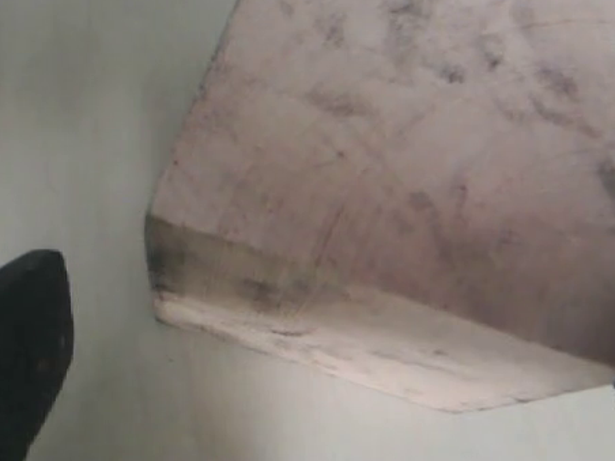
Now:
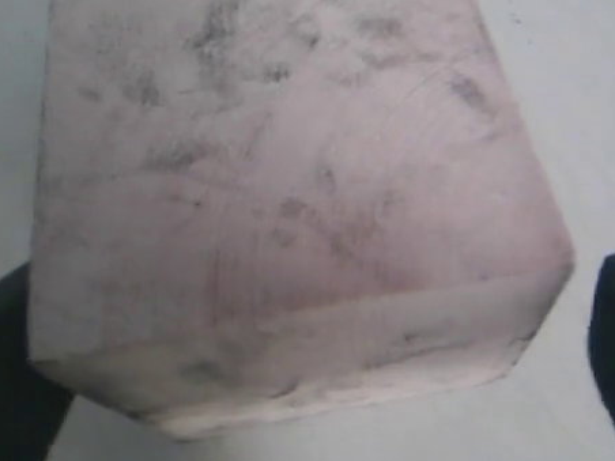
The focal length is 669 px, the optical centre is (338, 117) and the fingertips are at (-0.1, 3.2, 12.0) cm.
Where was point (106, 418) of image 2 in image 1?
[136, 275]
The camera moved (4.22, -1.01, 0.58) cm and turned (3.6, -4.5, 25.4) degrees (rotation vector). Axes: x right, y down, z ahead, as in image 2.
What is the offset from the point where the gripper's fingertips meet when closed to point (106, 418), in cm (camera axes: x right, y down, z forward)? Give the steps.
In image 1: (136, 275)
Lens distortion: small
With the camera's turn undone = (136, 275) rotated by (-3.6, 4.5, -25.4) degrees = (283, 377)
Disparity in x = 283 - 106 = 177 px
Pixels from centre = 283 - 338 = -55 px
Depth = (focal length × move right - pixels from centre × move ahead) / disparity = (669 × 4.22 - (-55) × 0.58) / 177 = (2823.18 - (-31.9)) / 177 = 2855.08 / 177 = 16.1 cm
Right of the camera = (x - centre x) × depth / focal length = (106 - 338) × 16.1 / 669 = -5.6 cm
Down from the camera = (y - centre y) × depth / focal length = (418 - 117) × 16.1 / 669 = 7.2 cm
From the fingertips = (right, down, depth) - fingertips = (-5.6, 7.2, 16.1) - (-0.1, 3.2, 12.0) = (-5.5, 4.0, 4.1) cm
Between the fingers? no
